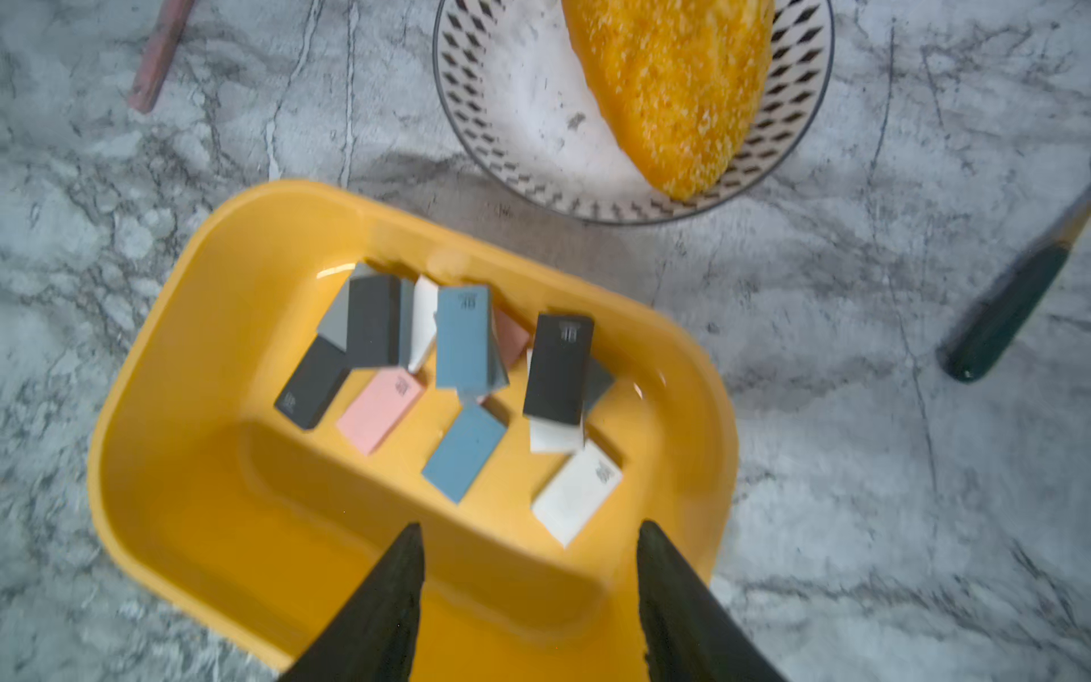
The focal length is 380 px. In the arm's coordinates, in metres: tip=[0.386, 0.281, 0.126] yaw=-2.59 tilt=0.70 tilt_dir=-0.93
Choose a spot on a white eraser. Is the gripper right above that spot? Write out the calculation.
White eraser: pixel (585, 481)
Spot straight below the gripper: (548, 488)
Offset right in the image ≈ 0.019 m
Offset up in the image ≈ 0.004 m
Image right, in the arm's axes = (cos(yaw), sin(yaw)) = (cos(-2.59), sin(-2.59)) = (-0.852, -0.524)
Image up, in the arm's axes = (-sin(yaw), cos(yaw)) = (0.524, -0.852)
Move = offset right × image right + offset up × image up = 0.019 × (-0.852, -0.524) + 0.004 × (0.524, -0.852) = (-0.014, -0.013) m
Target = tip + move = (0.386, 0.281) + (-0.014, -0.013) = (0.372, 0.268) m
Distance to move = √((-0.014)² + (-0.013)²) = 0.019 m
Lined up (within 0.02 m)? 0.019 < 0.02, so yes
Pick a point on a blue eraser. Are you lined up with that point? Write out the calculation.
Blue eraser: pixel (475, 434)
Spot straight below the gripper: (548, 488)
Offset right in the image ≈ -0.038 m
Offset up in the image ≈ 0.024 m
Image right, in the arm's axes = (cos(yaw), sin(yaw)) = (cos(-2.59), sin(-2.59)) = (-0.852, -0.524)
Image up, in the arm's axes = (-sin(yaw), cos(yaw)) = (0.524, -0.852)
Move = offset right × image right + offset up × image up = -0.038 × (-0.852, -0.524) + 0.024 × (0.524, -0.852) = (0.045, -0.001) m
Target = tip + move = (0.386, 0.281) + (0.045, -0.001) = (0.431, 0.280) m
Distance to move = √(0.045² + (-0.001)²) = 0.045 m
Lined up (within 0.02 m)? 0.045 ≥ 0.02, so no
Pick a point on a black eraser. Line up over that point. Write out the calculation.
Black eraser: pixel (312, 387)
Spot straight below the gripper: (548, 488)
Offset right in the image ≈ -0.130 m
Offset up in the image ≈ 0.047 m
Image right, in the arm's axes = (cos(yaw), sin(yaw)) = (cos(-2.59), sin(-2.59)) = (-0.852, -0.524)
Image up, in the arm's axes = (-sin(yaw), cos(yaw)) = (0.524, -0.852)
Move = offset right × image right + offset up × image up = -0.130 × (-0.852, -0.524) + 0.047 × (0.524, -0.852) = (0.135, 0.028) m
Target = tip + move = (0.386, 0.281) + (0.135, 0.028) = (0.521, 0.309) m
Distance to move = √(0.135² + 0.028²) = 0.138 m
Lined up before moving (within 0.02 m)? 0.138 ≥ 0.02, so no
